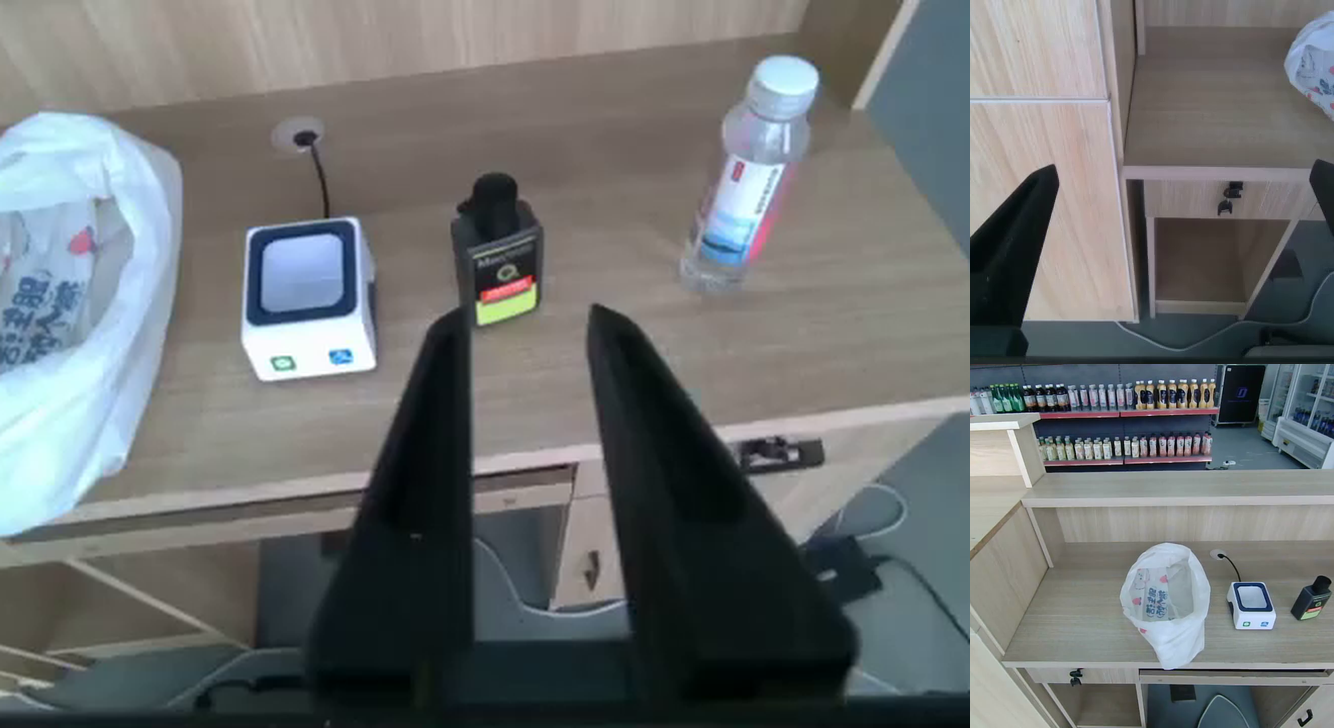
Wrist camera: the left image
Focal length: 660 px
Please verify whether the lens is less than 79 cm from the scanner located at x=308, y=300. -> yep
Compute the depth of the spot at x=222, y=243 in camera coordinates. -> 62.3 cm
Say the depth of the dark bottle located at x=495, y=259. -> 48.2 cm
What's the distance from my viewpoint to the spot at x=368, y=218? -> 63.2 cm
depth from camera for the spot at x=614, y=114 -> 70.1 cm
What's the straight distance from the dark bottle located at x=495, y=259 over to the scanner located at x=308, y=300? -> 14.7 cm
